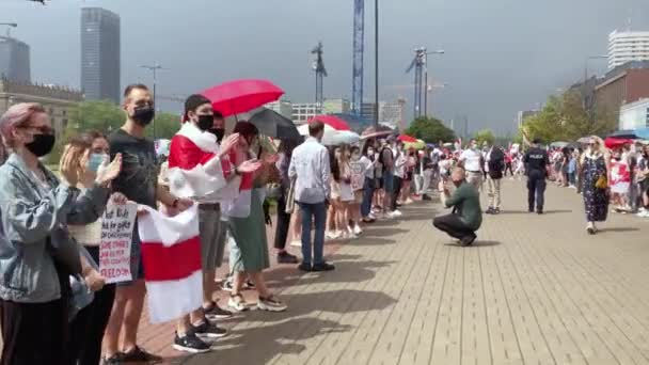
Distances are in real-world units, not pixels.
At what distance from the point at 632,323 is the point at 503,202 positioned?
1674 cm

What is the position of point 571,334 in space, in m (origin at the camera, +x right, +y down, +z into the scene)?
(2.17, 1.34, 6.30)

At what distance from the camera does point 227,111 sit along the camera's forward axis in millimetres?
7363

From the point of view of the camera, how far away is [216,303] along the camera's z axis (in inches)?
275

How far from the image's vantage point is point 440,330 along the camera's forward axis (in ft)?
21.1

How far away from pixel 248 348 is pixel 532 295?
143 inches

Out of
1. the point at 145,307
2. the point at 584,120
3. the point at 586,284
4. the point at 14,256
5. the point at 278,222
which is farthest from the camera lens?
the point at 584,120

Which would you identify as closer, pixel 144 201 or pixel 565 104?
pixel 144 201

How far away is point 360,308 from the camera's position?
7.29 m

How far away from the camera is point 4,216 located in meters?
3.42

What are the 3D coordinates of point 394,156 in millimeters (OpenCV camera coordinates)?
(1710, -640, 17531)

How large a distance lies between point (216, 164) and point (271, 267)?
431cm

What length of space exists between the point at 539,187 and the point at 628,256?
737cm

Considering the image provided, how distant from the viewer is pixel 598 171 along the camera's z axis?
1379 cm

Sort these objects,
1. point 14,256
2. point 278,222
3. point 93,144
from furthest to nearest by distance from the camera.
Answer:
point 278,222 → point 93,144 → point 14,256

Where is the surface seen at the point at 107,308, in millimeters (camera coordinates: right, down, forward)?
(-1397, 813, 4609)

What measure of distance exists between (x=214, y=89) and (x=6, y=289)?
4267 mm

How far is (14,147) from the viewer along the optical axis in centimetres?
356

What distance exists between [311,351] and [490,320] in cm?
197

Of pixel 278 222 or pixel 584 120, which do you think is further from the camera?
pixel 584 120

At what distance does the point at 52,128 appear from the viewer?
12.1ft

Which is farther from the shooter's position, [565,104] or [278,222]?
[565,104]

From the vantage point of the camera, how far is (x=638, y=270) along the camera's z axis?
9742mm
